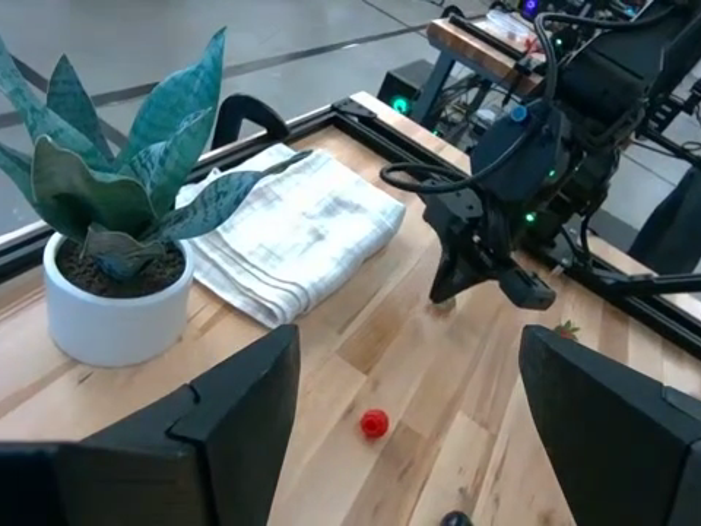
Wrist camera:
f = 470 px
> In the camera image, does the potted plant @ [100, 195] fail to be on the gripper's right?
yes
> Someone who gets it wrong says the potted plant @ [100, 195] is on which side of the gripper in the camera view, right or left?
right
